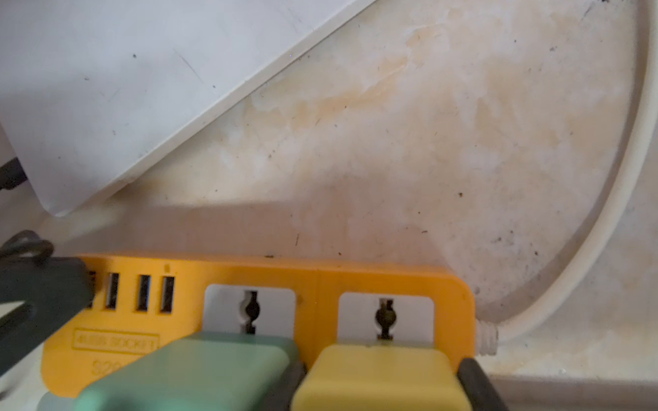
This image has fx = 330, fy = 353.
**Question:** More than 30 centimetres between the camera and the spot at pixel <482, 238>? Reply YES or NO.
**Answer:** NO.

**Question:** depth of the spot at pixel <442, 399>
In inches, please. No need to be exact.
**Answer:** 3 inches.

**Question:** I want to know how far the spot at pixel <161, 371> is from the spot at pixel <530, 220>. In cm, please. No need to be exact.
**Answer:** 14 centimetres.

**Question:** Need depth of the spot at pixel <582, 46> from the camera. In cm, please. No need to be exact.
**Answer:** 14 centimetres.

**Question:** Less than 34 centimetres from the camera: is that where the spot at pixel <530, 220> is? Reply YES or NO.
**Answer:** YES.

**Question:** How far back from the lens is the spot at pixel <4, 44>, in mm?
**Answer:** 184 millimetres.

